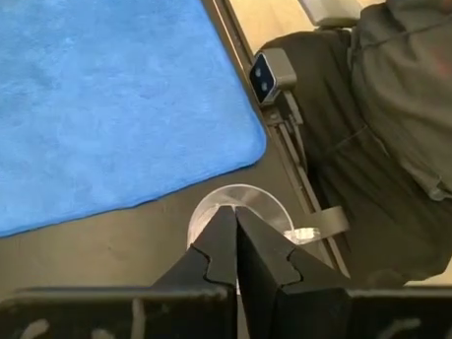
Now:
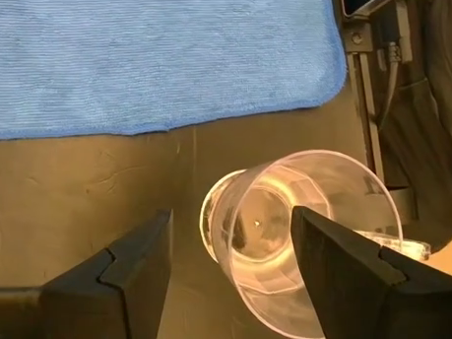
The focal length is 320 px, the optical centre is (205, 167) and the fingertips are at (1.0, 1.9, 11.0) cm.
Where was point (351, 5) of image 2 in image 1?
[261, 97]
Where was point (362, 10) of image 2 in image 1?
[267, 99]
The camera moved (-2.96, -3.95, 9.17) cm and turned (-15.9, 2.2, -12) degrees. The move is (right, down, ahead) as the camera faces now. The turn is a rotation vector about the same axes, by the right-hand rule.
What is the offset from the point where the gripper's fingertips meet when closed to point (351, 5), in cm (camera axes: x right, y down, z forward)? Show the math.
Match in image 1: (261, 97)
Lens distortion: small
Without the rotation = (261, 97) rotated by (15.9, -2.2, 12) degrees = (278, 11)
Parallax in x = 278 - 351 = -73 px
Pixels from centre = 278 - 205 = 73 px
Depth = (focal length · move right - pixels from centre · move ahead) / parallax = (320 · (-2.96) - 73 · 9.17) / (-73) = (-947.2 - 669.41) / (-73) = -1616.61 / (-73) = 22.1 cm
Right of the camera ≈ 10.2 cm
Down from the camera ≈ -11.3 cm
From the fingertips = (right, down, depth) - fingertips = (10.2, -11.3, 22.1) - (1.0, 1.9, 11.0) = (9.2, -13.2, 11.1) cm
Between the fingers? no
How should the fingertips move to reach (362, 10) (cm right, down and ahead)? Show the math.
Match in image 1: (267, 99)
Lens distortion: small
Without the rotation = (267, 99) rotated by (15.9, -2.2, 12) degrees = (284, 15)
Parallax in x = 284 - 362 = -78 px
Pixels from centre = 284 - 205 = 79 px
Depth = (focal length · move right - pixels from centre · move ahead) / parallax = (320 · (-2.96) - 79 · 9.17) / (-78) = (-947.2 - 724.43) / (-78) = -1671.63 / (-78) = 21.4 cm
Right of the camera ≈ 10.7 cm
Down from the camera ≈ -10.7 cm
From the fingertips = (right, down, depth) - fingertips = (10.7, -10.7, 21.4) - (1.0, 1.9, 11.0) = (9.7, -12.6, 10.4) cm
Between the fingers? no
